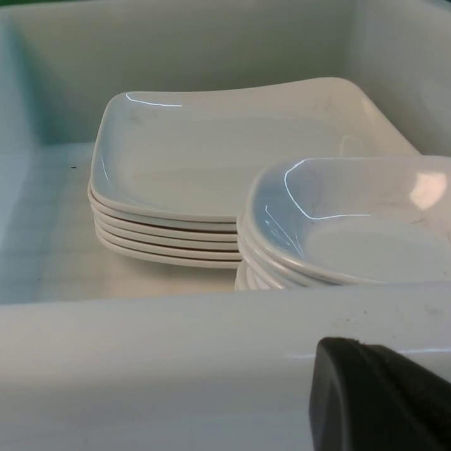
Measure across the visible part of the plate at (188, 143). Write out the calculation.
True span ≈ 23.4 cm
Opposite edges: (92, 164), (407, 140)
Span in pixels = √((407 - 92)² + (164 - 140)²) = 316 px
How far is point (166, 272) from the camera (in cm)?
40.0
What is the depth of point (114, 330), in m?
0.145
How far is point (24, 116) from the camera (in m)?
0.580
